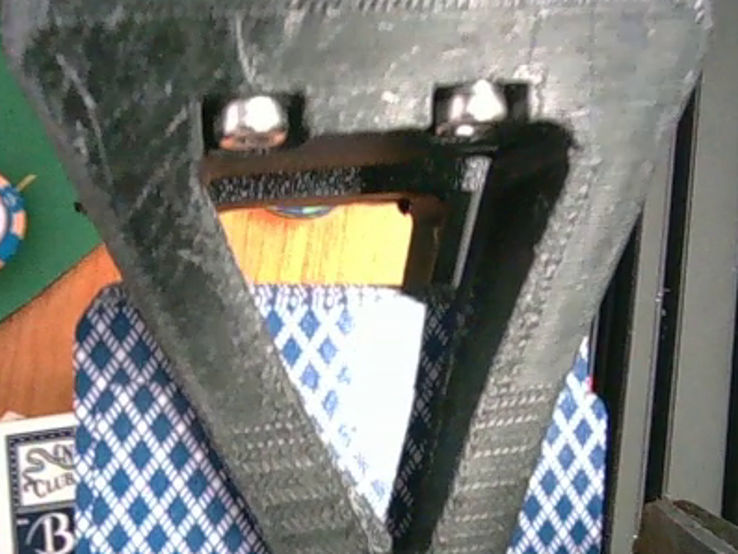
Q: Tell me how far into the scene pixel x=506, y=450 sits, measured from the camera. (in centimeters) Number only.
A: 7.9
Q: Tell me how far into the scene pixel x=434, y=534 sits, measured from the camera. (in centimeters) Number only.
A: 7.9
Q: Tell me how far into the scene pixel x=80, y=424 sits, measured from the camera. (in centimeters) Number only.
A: 7.8
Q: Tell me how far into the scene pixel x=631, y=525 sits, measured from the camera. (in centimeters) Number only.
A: 26.8
